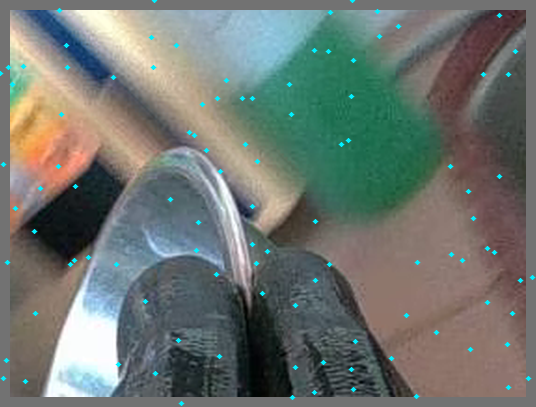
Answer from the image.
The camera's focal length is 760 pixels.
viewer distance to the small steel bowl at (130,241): 178 mm
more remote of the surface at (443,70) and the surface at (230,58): The surface at (443,70)
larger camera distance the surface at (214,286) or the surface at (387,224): The surface at (387,224)
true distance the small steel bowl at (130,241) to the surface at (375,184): 159 mm
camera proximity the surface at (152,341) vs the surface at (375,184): The surface at (152,341)
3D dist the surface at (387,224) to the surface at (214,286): 235 mm
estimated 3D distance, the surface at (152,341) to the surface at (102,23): 237 mm
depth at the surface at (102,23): 289 mm
